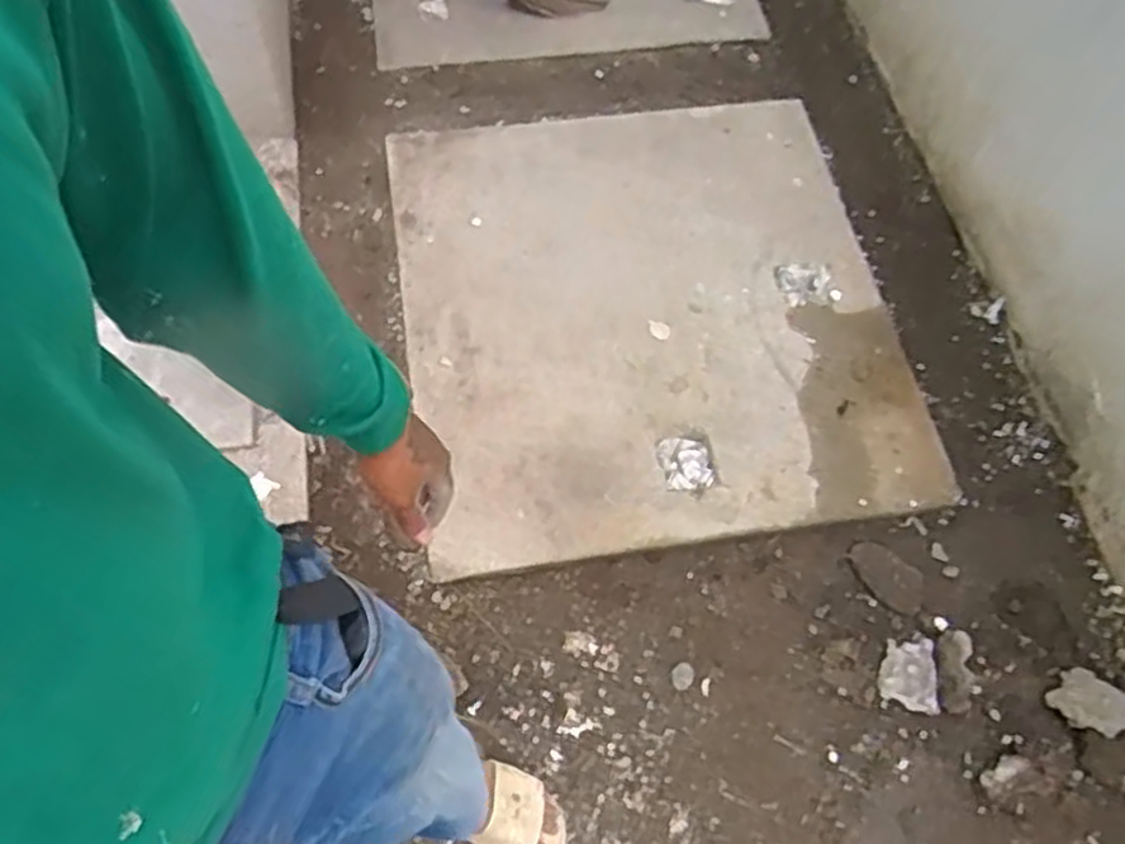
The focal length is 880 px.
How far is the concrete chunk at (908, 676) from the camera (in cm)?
143.7
